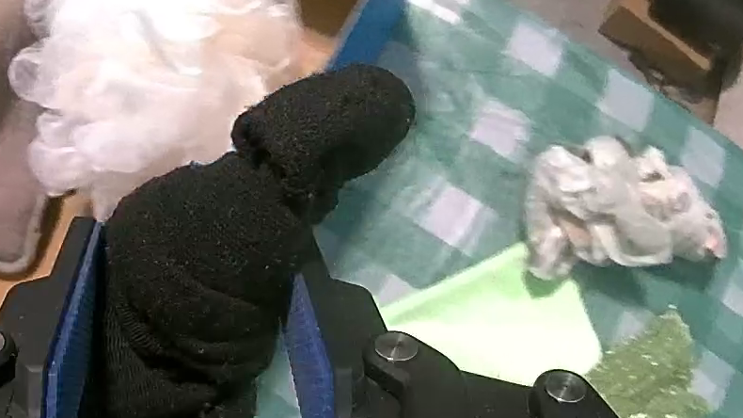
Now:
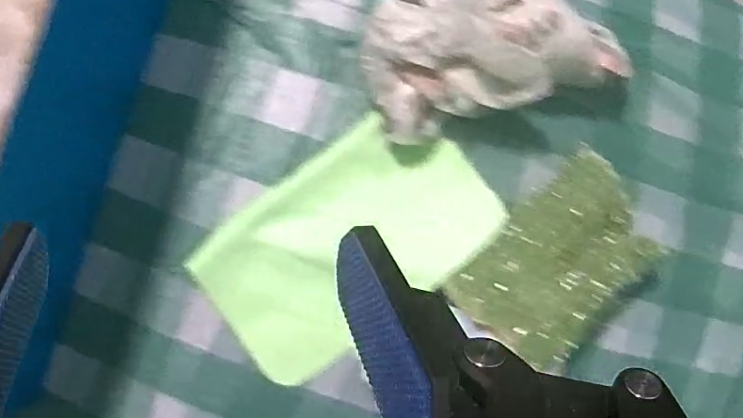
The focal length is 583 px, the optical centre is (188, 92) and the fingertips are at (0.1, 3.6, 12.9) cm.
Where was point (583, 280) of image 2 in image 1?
out of view
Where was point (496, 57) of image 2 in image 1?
[635, 223]
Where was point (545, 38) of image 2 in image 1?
[674, 214]
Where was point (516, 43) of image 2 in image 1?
[652, 214]
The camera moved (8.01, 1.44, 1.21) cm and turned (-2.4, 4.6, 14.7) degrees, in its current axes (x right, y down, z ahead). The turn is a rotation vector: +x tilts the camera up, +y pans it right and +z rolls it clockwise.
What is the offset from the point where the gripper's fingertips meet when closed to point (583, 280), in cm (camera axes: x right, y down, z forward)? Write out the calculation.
Match in image 1: out of view, so can't triangulate
Depth ≈ 20.5 cm
Right of the camera ≈ 17.5 cm
Down from the camera ≈ 8.4 cm
From the fingertips = (right, down, depth) - fingertips = (17.5, 8.4, 20.5) - (0.1, 3.6, 12.9) = (17.4, 4.8, 7.6) cm
Is that point where the fingertips would close? no
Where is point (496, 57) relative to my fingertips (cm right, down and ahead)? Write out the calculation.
Match in image 1: (635, 223)
Lens distortion: too large to triangulate
Depth ≈ 23.2 cm
Right of the camera ≈ 13.6 cm
Down from the camera ≈ -1.5 cm
From the fingertips = (right, down, depth) - fingertips = (13.6, -1.5, 23.2) - (0.1, 3.6, 12.9) = (13.5, -5.1, 10.3) cm
Is that point where the fingertips would close? no
